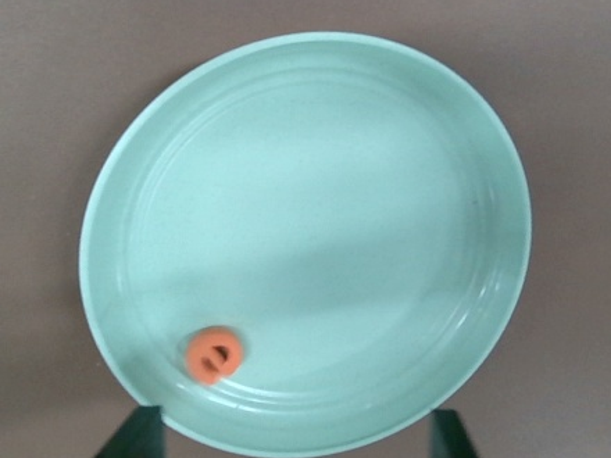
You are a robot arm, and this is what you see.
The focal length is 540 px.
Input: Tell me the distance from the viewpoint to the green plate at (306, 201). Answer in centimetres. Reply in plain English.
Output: The green plate at (306, 201) sits 24.2 centimetres from the camera.
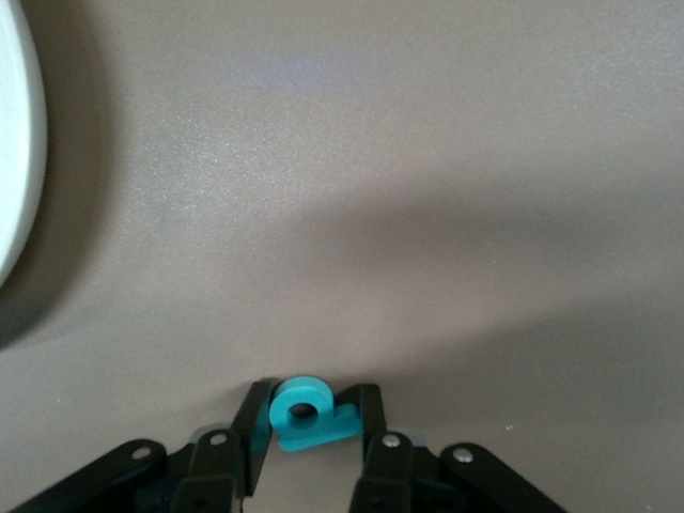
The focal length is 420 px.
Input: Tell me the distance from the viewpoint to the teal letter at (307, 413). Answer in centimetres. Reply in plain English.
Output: The teal letter at (307, 413) sits 15.4 centimetres from the camera.
